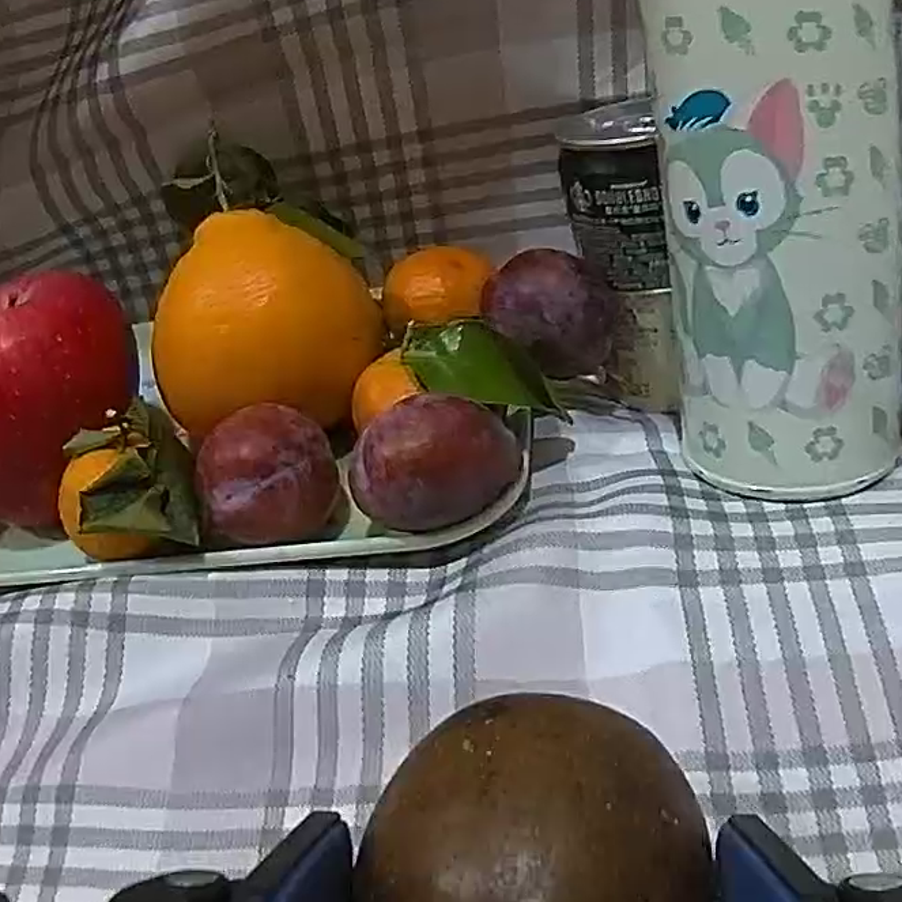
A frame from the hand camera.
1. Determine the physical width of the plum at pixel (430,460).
Around 4 centimeters, I'd say.
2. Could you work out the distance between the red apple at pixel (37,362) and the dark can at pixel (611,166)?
About 18 centimeters, straight-line.
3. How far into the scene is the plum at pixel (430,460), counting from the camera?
25 centimeters.
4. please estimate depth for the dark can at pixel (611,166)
28 centimeters.
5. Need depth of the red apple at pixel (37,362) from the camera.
Estimated at 26 centimeters.
